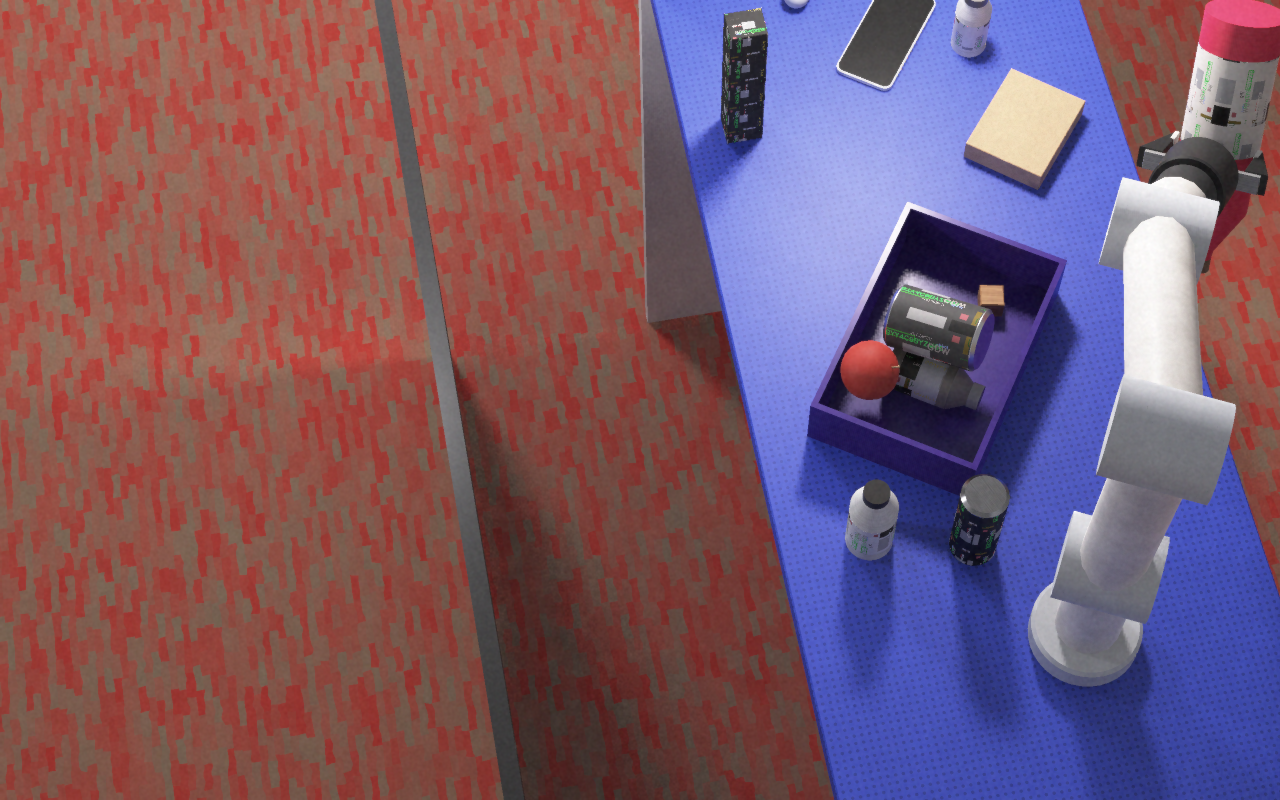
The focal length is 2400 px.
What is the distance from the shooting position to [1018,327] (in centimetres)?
284.0

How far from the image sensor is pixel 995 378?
280.8 centimetres

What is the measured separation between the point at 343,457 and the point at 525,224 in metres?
0.511

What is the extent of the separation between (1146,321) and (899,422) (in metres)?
0.560

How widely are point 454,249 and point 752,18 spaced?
124.5 centimetres

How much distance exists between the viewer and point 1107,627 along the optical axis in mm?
2545

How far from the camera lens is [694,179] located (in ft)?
9.679

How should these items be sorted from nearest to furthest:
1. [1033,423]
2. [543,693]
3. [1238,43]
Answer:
[1238,43]
[1033,423]
[543,693]

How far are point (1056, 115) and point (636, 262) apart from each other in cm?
111.6

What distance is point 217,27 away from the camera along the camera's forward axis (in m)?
4.166

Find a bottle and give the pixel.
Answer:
(1233, 90)

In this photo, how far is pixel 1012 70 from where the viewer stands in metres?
2.982

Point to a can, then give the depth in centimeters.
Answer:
(979, 519), 258.9 centimeters

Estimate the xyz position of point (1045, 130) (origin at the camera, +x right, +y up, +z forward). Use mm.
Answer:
(497, 330, 2939)

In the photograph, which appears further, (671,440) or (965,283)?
(671,440)

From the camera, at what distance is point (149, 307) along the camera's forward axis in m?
3.902

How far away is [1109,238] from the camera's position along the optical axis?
2441 mm

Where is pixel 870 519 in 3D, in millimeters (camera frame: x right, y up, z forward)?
(252, -131, 2624)

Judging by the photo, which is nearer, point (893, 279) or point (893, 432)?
point (893, 432)
